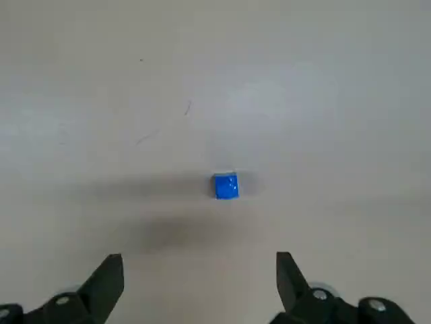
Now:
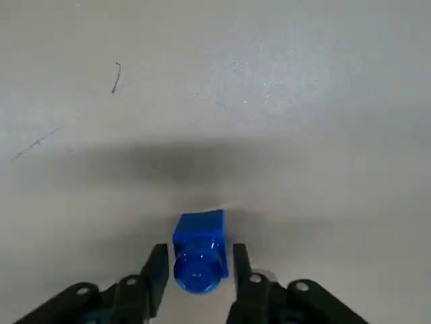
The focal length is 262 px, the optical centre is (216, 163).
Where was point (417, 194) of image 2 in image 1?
[327, 167]
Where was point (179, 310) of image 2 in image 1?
[209, 227]
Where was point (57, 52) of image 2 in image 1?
[158, 96]
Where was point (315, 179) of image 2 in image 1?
[278, 159]
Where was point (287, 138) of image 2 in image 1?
[265, 139]
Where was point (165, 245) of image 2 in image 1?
on the gripper
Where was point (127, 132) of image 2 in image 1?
[189, 134]
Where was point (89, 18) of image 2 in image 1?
[174, 82]
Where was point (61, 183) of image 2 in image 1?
[154, 159]
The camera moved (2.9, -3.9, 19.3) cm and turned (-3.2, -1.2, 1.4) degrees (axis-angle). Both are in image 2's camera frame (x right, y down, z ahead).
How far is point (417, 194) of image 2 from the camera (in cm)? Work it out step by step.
Match in image 1: (327, 167)
Lens distortion: small
Corrected for the turn = (327, 167) rotated by (3.2, 1.2, -1.4) degrees = (334, 150)
Parallax in x = 334 - 417 = -83 px
Pixels from centre = 334 - 216 = 118 px
Depth = (focal length * move right - pixels from centre * move ahead) / parallax = (262 * 2.9 - 118 * 19.3) / (-83) = (759.8 - 2277.4) / (-83) = -1517.6 / (-83) = 18.3 cm
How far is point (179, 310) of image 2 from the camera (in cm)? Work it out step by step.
Match in image 1: (209, 227)
Lens distortion: small
Corrected for the turn = (209, 227) rotated by (3.2, 1.2, -1.4) degrees = (216, 212)
Parallax in y = 212 - 310 = -98 px
Pixels from centre = 212 - 163 = 49 px
Depth = (focal length * move down - pixels from centre * move ahead) / parallax = (262 * (-3.9) - 49 * 19.3) / (-98) = (-1021.8 - 945.7) / (-98) = -1967.5 / (-98) = 20.1 cm
